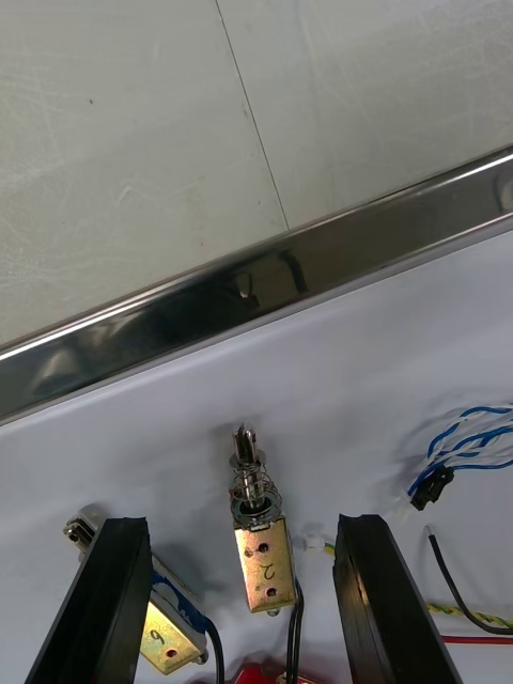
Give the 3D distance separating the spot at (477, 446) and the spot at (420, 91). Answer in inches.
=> 3.9 inches
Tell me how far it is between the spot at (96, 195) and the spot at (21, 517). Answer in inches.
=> 3.5 inches
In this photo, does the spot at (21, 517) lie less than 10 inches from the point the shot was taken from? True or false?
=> True
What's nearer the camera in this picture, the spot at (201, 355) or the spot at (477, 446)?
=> The spot at (201, 355)
